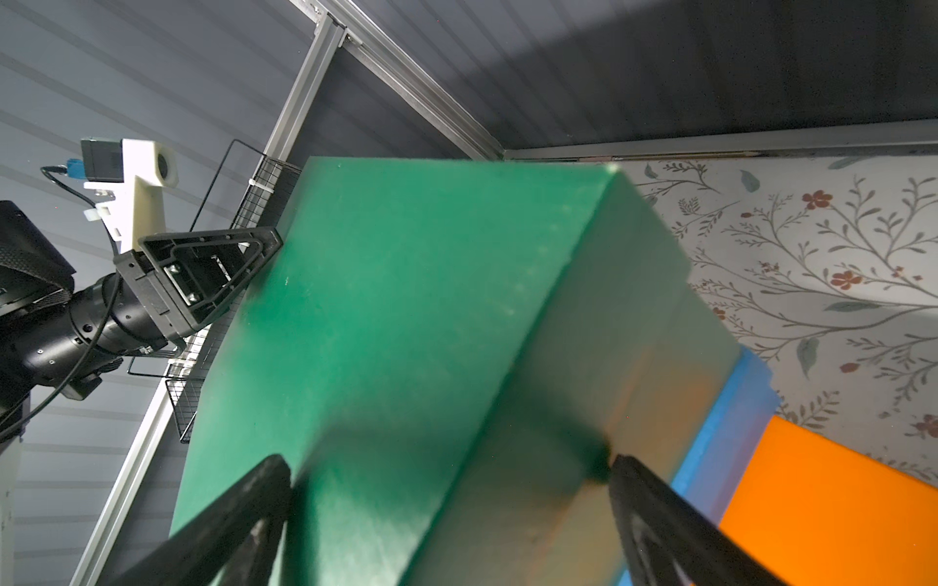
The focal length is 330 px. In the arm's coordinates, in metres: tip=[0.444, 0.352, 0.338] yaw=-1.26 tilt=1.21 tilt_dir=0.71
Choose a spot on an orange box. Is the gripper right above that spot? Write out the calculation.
Orange box: pixel (832, 517)
Going straight down, the gripper lands at: (456, 475)
Offset right in the image ≈ 0.066 m
Offset up in the image ≈ -0.008 m
Image right, in the arm's axes = (cos(yaw), sin(yaw)) = (cos(-1.26), sin(-1.26)) = (0.306, -0.952)
Image up, in the arm's axes = (-sin(yaw), cos(yaw)) = (0.952, 0.306)
Move = offset right × image right + offset up × image up = 0.066 × (0.306, -0.952) + (-0.008) × (0.952, 0.306) = (0.013, -0.065) m
New position = tip + move = (0.444, 0.352) + (0.013, -0.065) = (0.457, 0.287) m
Distance to move = √(0.013² + (-0.065)²) = 0.066 m
Lined up (within 0.02 m)? 0.066 ≥ 0.02, so no
